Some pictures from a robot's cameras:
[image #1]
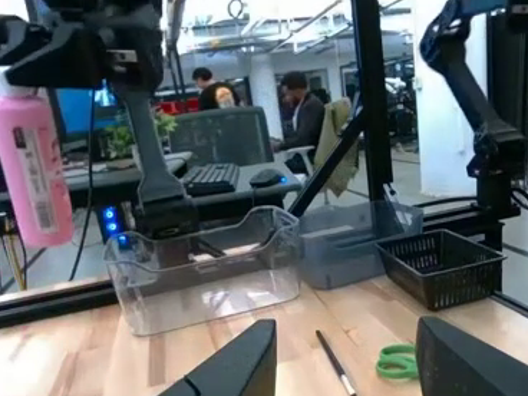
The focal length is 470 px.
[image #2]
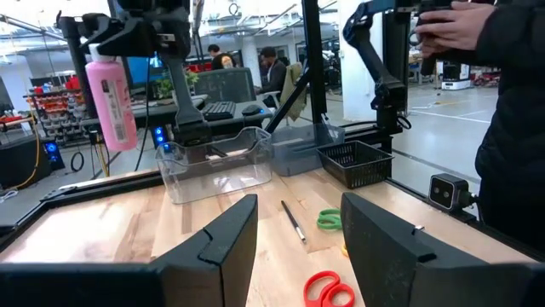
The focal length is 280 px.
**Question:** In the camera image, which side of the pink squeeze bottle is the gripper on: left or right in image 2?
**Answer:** Right

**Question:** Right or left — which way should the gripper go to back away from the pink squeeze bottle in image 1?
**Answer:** Right

